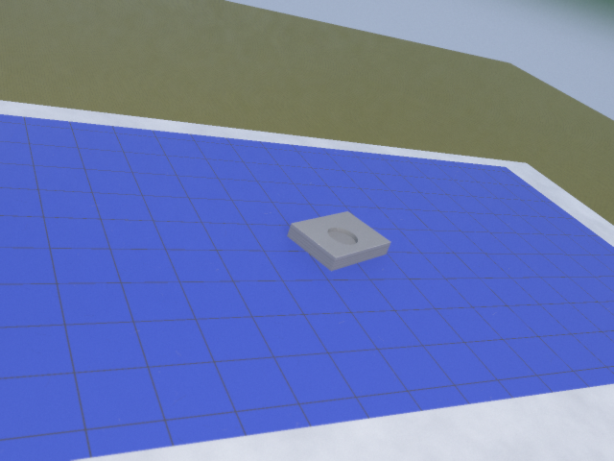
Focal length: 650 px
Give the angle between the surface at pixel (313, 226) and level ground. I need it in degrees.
0°
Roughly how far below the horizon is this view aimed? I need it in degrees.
27°
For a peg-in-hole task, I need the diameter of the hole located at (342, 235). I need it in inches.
1 inch
